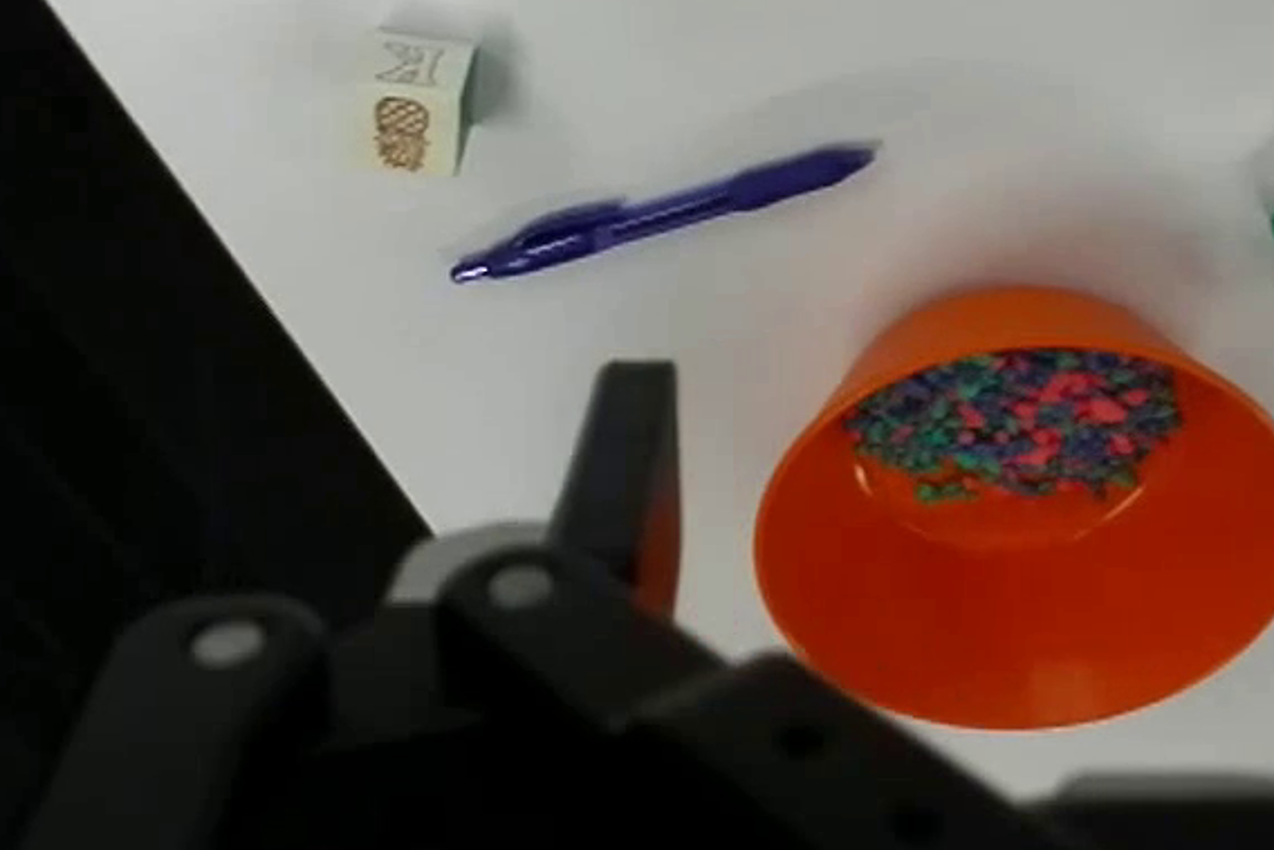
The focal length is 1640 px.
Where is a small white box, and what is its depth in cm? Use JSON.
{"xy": [411, 93], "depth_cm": 45.9}
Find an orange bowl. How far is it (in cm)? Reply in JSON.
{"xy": [990, 626], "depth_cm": 58.2}
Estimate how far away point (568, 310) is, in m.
0.54
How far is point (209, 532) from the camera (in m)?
1.57
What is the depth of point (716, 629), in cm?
63.1
